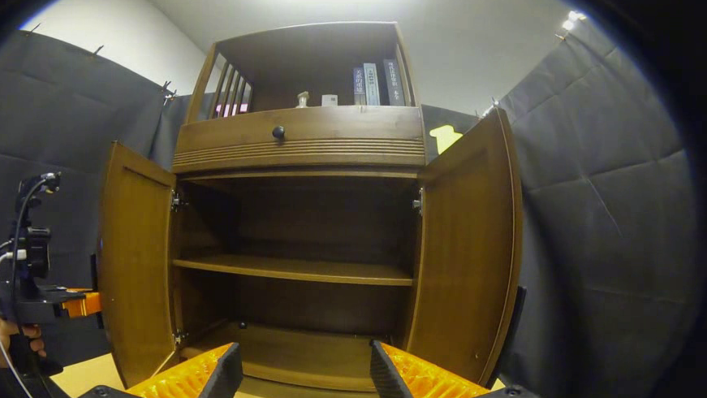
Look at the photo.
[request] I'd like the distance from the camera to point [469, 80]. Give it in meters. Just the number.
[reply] 1.427
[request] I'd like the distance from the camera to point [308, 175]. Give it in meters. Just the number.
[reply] 0.500
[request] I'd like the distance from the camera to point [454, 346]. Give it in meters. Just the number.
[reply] 0.252
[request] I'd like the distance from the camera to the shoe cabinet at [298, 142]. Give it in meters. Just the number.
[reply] 0.508
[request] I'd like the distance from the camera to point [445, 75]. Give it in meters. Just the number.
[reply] 1.449
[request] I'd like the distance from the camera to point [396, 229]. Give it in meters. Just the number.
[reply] 0.794
